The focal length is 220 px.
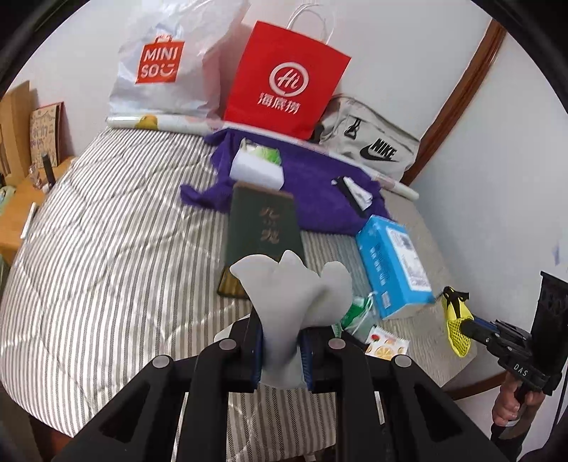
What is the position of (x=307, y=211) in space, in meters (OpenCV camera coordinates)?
(0.038, -0.050, 0.303)

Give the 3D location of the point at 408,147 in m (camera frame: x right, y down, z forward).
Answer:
(0.396, -0.307, 0.541)

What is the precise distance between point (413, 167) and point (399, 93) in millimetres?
323

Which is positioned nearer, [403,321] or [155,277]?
[155,277]

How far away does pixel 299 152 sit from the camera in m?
0.438

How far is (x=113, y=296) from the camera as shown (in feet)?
0.554

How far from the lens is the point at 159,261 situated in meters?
0.215

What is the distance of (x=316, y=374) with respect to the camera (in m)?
0.065

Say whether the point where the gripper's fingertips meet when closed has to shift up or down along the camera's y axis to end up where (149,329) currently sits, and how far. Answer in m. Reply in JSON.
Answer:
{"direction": "down", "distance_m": 0.044}

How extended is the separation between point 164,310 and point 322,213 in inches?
9.51

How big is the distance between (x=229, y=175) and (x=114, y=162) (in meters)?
0.211

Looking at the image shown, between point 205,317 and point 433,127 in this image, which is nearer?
point 205,317

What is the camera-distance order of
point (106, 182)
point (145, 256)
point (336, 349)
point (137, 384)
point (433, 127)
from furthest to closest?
point (433, 127), point (106, 182), point (145, 256), point (336, 349), point (137, 384)

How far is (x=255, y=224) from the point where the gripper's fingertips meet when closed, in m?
0.103

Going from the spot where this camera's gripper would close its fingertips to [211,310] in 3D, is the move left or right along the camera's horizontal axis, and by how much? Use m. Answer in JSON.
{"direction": "left", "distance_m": 0.070}

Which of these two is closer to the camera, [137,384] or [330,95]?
[137,384]

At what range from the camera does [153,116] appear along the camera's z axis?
32.0 centimetres

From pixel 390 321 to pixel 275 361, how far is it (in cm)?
27.0

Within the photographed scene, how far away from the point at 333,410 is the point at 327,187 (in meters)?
0.389

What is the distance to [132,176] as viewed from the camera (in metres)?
0.267

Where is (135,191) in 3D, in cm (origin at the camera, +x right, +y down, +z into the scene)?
(-20.8, -8.0, 25.5)

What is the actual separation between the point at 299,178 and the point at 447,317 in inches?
13.69

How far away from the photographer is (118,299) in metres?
0.171

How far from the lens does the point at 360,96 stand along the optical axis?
523 millimetres

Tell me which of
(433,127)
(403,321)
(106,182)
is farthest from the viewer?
(433,127)

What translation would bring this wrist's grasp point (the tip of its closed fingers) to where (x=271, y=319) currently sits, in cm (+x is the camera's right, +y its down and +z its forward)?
(-0.3, -0.5, -4.5)

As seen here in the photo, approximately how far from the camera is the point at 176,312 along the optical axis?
191mm
